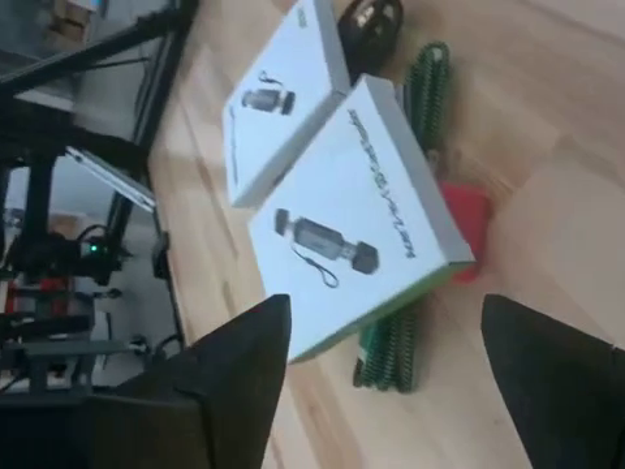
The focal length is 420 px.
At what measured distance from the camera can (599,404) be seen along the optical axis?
0.06 metres

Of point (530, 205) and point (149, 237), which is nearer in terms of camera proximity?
point (530, 205)

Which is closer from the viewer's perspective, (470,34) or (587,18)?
(587,18)

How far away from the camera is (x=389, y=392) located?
0.693 ft

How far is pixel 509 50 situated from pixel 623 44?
0.05 m

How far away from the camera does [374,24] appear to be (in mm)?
233

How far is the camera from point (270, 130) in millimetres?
259

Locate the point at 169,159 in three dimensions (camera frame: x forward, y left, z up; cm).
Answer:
(59.6, 19.3, 10.2)

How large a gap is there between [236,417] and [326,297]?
122mm

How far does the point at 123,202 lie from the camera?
73.6 centimetres

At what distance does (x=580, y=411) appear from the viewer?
0.215 ft

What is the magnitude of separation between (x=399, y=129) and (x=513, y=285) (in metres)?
0.08

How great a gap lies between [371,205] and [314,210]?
1.51 inches

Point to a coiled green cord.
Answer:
(426, 98)

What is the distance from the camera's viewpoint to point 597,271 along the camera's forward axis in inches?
5.47

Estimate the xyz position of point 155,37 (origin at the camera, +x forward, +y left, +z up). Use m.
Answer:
(0.596, 0.212, 0.269)

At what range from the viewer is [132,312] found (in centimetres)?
378.6

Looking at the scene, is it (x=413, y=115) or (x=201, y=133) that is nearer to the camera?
(x=413, y=115)
